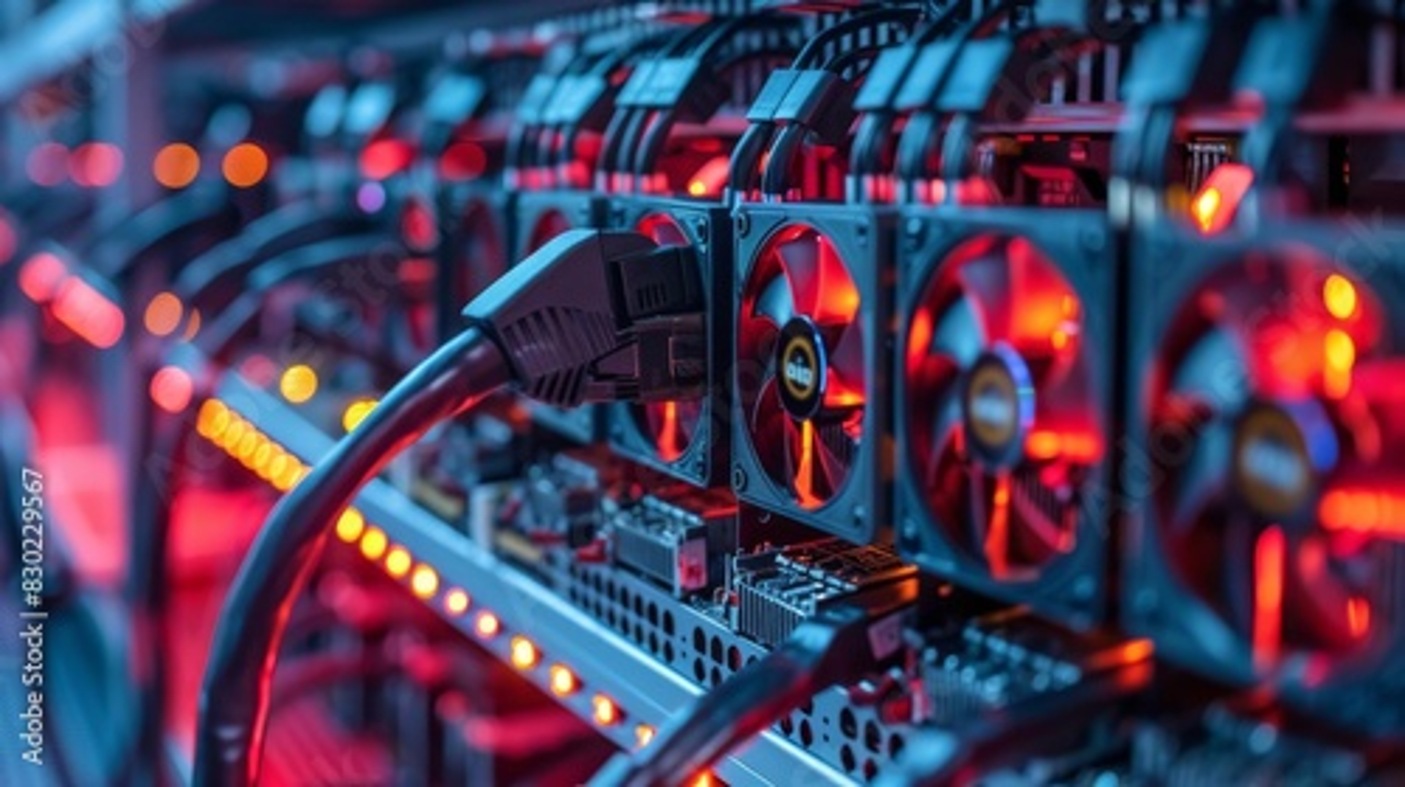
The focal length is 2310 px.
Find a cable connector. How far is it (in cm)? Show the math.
Position in the image: (599, 321)
Edge pixels: (465, 313), (703, 327)
Apparent size = √((703 - 465)² + (327 - 313)²) = 238 px
True size ≈ 8.2 cm
Depth = focal length × true size / apparent size = 2310 × 8.2 / 238 = 79.6 cm
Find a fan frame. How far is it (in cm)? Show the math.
Position in the image: (1097, 290)
Edge pixels: (1007, 212), (1029, 605)
Apparent size = √((1029 - 1007)² + (605 - 212)²) = 394 px
True size ≈ 11.0 cm
Depth = focal length × true size / apparent size = 2310 × 11.0 / 394 = 64.5 cm
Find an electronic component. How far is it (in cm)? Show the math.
Position in the image: (805, 583)
Edge pixels: (734, 608), (897, 557)
Apparent size = √((897 - 734)² + (608 - 557)²) = 171 px
True size ≈ 5.8 cm
Depth = focal length × true size / apparent size = 2310 × 5.8 / 171 = 78.4 cm
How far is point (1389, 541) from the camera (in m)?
0.592
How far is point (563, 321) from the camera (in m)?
0.785
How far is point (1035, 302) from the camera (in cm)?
66.4
